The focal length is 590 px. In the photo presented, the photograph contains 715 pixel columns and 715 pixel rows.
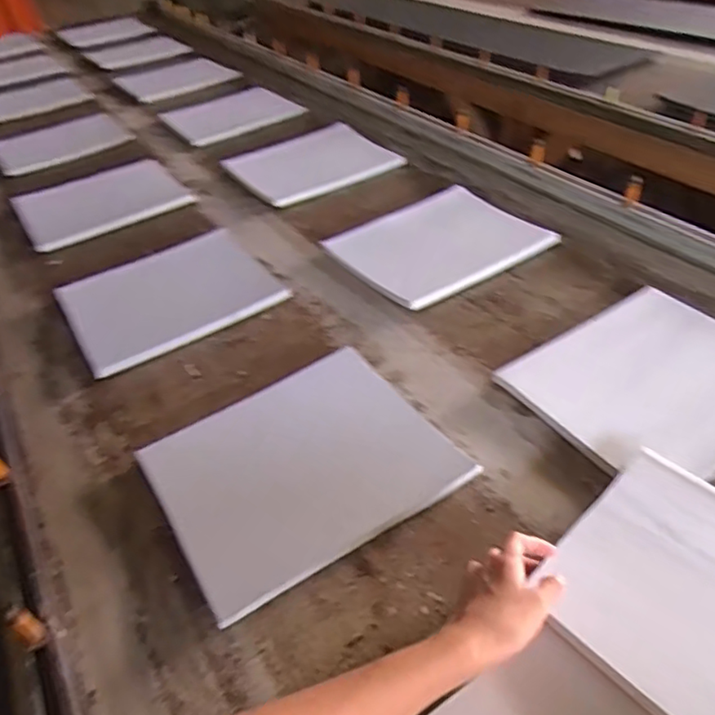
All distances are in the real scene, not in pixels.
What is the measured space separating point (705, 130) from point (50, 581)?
1.302 meters

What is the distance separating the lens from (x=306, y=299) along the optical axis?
0.824 m

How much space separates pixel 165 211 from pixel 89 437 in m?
0.521

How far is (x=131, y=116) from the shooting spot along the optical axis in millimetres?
1583

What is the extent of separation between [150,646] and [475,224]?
2.235 ft

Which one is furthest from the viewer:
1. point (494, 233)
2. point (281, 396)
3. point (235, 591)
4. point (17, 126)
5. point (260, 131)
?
point (17, 126)

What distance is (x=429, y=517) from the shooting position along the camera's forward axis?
1.823 ft

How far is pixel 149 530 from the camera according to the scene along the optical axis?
57.1 centimetres

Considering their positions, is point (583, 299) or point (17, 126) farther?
point (17, 126)

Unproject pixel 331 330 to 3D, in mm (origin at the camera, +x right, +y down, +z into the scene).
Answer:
(-33, -34, 769)

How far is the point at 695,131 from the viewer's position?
1173 millimetres

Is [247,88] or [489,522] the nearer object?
[489,522]

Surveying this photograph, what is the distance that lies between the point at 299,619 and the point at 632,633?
0.259m

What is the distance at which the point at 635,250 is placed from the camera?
84.6cm

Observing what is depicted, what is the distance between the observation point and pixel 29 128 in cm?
151.2

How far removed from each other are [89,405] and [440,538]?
0.447m

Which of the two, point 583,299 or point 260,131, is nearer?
point 583,299

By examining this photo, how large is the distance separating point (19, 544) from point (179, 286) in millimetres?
508

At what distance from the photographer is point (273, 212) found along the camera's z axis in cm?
104.3

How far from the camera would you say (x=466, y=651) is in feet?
1.206

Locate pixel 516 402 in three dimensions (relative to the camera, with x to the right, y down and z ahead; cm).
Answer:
(17.5, 5.0, 65.4)

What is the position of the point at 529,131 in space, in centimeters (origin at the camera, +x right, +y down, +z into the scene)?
(48.5, -63.7, 167.8)

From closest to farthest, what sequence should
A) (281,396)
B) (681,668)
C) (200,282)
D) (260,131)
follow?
(681,668)
(281,396)
(200,282)
(260,131)
